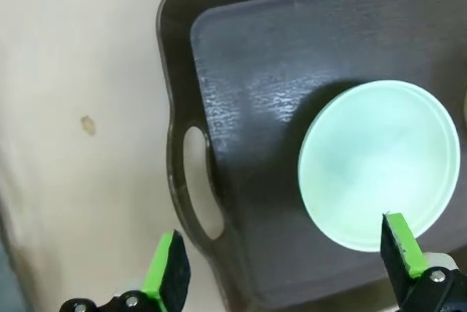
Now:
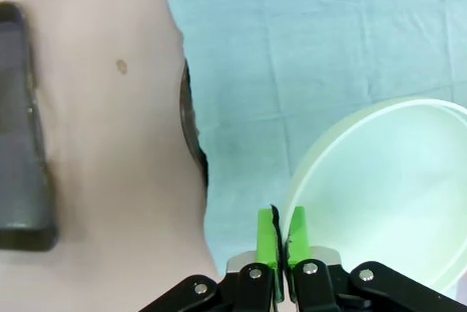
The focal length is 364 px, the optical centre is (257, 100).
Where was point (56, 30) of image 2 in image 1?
[4, 82]
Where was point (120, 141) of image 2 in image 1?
[103, 221]
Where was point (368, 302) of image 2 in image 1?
on the gripper
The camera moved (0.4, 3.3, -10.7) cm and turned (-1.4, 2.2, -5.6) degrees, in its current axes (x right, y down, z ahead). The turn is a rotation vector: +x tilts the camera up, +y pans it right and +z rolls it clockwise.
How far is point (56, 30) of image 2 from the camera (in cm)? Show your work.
Same point in image 1: (4, 82)
Lens distortion: too large to triangulate
Depth ≈ 34.0 cm
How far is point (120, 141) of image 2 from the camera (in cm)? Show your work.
Same point in image 1: (103, 221)
Lens distortion: too large to triangulate
Depth ≈ 36.7 cm
